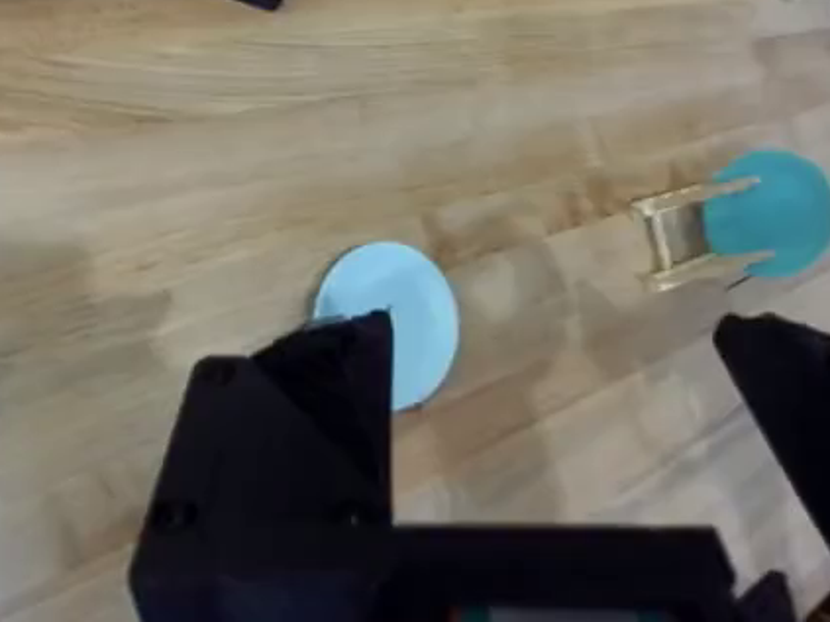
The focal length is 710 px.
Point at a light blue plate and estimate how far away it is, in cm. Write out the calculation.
Location: (383, 277)
Edge pixels: (345, 255), (446, 373)
Size in the image = sqrt((446 - 345)**2 + (373 - 255)**2) = 155 px
Actual size ~ 11.2 cm
Distance = focal length * actual size / size in the image = 710 * 11.2 / 155 = 51.3 cm
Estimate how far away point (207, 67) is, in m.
0.448
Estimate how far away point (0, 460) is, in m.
0.364
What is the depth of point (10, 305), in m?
0.375
